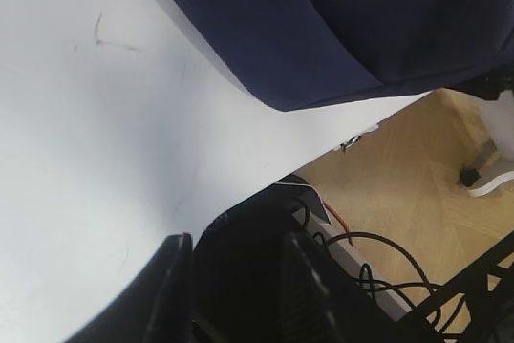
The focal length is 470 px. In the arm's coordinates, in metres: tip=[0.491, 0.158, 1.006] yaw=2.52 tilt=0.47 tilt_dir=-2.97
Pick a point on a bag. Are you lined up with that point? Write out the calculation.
Bag: pixel (354, 17)
Where the gripper would land: (127, 178)
Gap right in the picture ≈ 0.094 m
Gap up in the picture ≈ 0.091 m
Picture right, in the arm's axes = (cos(yaw), sin(yaw)) = (cos(2.52), sin(2.52)) = (-0.813, 0.582)
Picture up, in the arm's axes = (-sin(yaw), cos(yaw)) = (-0.582, -0.813)
Move = gap right × picture right + gap up × picture up = 0.094 × (-0.813, 0.582) + 0.091 × (-0.582, -0.813) = (-0.129, -0.019) m
New position = tip + move = (0.491, 0.158) + (-0.129, -0.019) = (0.362, 0.139) m
Length of the move = √((-0.129)² + (-0.019)²) = 0.130 m
Lined up (within 0.02 m)? 0.130 ≥ 0.02, so no
